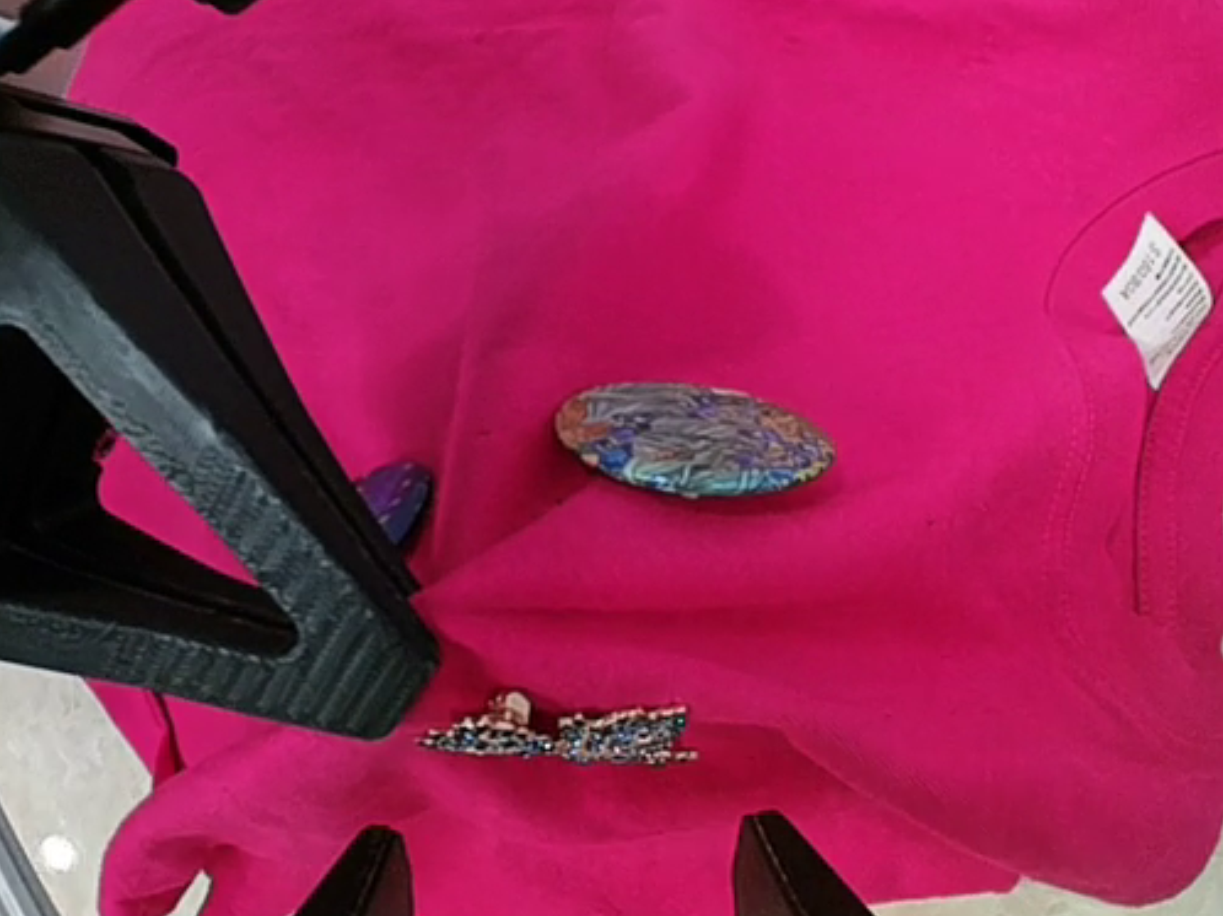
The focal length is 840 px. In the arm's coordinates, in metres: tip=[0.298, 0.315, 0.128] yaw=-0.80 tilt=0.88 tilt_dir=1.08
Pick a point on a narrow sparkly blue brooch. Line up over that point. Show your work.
Narrow sparkly blue brooch: at (561, 737)
Spot straight below the gripper: (716, 799)
Error right in the picture ≈ -0.003 m
Error up in the picture ≈ 0.016 m
Picture right, in the arm's axes = (cos(yaw), sin(yaw)) = (cos(-0.80), sin(-0.80)) = (0.697, -0.717)
Picture up, in the arm's axes = (-sin(yaw), cos(yaw)) = (0.717, 0.697)
Move = error right × picture right + error up × picture up = -0.003 × (0.697, -0.717) + 0.016 × (0.717, 0.697) = (0.009, 0.013) m
Goal = tip + move = (0.298, 0.315) + (0.009, 0.013) = (0.307, 0.328) m
Distance to move = √(0.009² + 0.013²) = 0.016 m
Already lined up (within 0.02 m)? 0.016 < 0.02, so yes
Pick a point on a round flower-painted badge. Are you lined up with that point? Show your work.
Round flower-painted badge: at (696, 440)
Spot straight below the gripper: (716, 799)
Error right in the picture ≈ 0.018 m, ignoring height (the point only appears left of the landing spot because of the viewpoint)
Error up in the picture ≈ 0.057 m
Picture right, in the arm's axes = (cos(yaw), sin(yaw)) = (cos(-0.80), sin(-0.80)) = (0.697, -0.717)
Picture up, in the arm's axes = (-sin(yaw), cos(yaw)) = (0.717, 0.697)
Move = error right × picture right + error up × picture up = 0.018 × (0.697, -0.717) + 0.057 × (0.717, 0.697) = (0.053, 0.027) m
Goal = tip + move = (0.298, 0.315) + (0.053, 0.027) = (0.351, 0.342) m
Distance to move = √(0.053² + 0.027²) = 0.059 m
Lined up (within 0.02 m)? 0.059 ≥ 0.02, so no
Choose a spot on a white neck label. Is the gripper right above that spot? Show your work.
White neck label: at (1157, 293)
Spot straight below the gripper: (716, 799)
Error right in the picture ≈ 0.126 m
Error up in the picture ≈ 0.104 m
Picture right, in the arm's axes = (cos(yaw), sin(yaw)) = (cos(-0.80), sin(-0.80)) = (0.697, -0.717)
Picture up, in the arm's axes = (-sin(yaw), cos(yaw)) = (0.717, 0.697)
Move = error right × picture right + error up × picture up = 0.126 × (0.697, -0.717) + 0.104 × (0.717, 0.697) = (0.162, -0.018) m
Goal = tip + move = (0.298, 0.315) + (0.162, -0.018) = (0.460, 0.297) m
Distance to move = √(0.162² + (-0.018)²) = 0.163 m
Lined up (within 0.02 m)? 0.163 ≥ 0.02, so no
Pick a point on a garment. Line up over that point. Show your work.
Garment: at (868, 128)
Spot straight below the gripper: (716, 799)
Error right in the picture ≈ 0.064 m
Error up in the picture ≈ 0.176 m
Picture right, in the arm's axes = (cos(yaw), sin(yaw)) = (cos(-0.80), sin(-0.80)) = (0.697, -0.717)
Picture up, in the arm's axes = (-sin(yaw), cos(yaw)) = (0.717, 0.697)
Move = error right × picture right + error up × picture up = 0.064 × (0.697, -0.717) + 0.176 × (0.717, 0.697) = (0.171, 0.077) m
Goal = tip + move = (0.298, 0.315) + (0.171, 0.077) = (0.469, 0.392) m
Distance to move = √(0.171² + 0.077²) = 0.188 m
Already lined up (within 0.02 m)? 0.188 ≥ 0.02, so no
